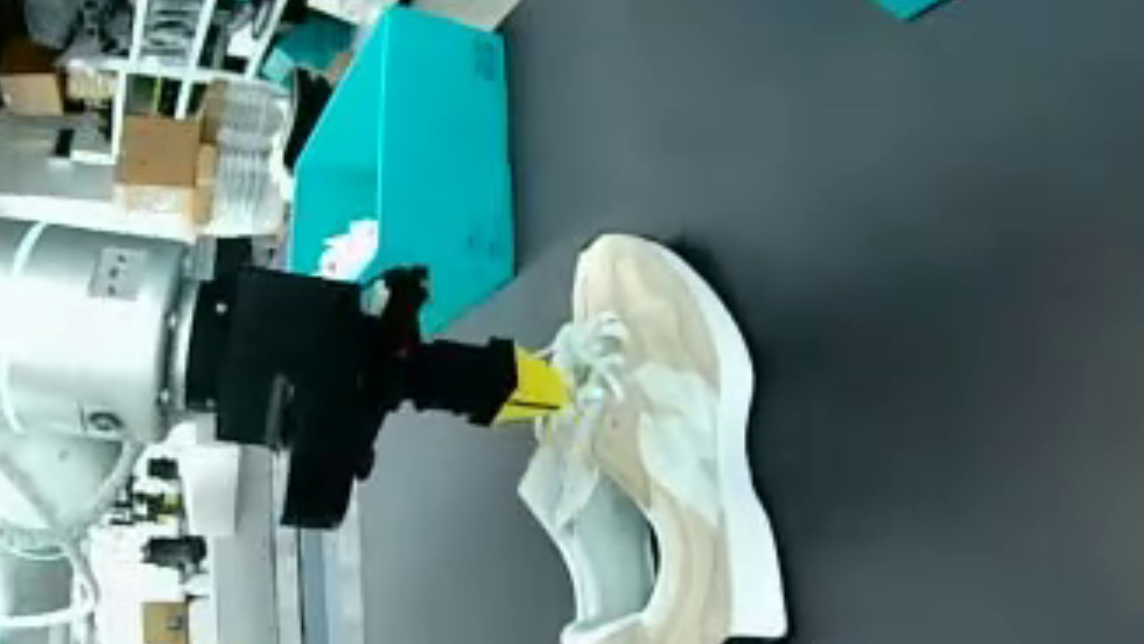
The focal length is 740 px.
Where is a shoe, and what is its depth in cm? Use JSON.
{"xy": [641, 484], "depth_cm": 39.0}
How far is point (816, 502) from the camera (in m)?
0.386
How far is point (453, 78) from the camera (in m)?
0.696
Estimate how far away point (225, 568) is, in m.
2.247
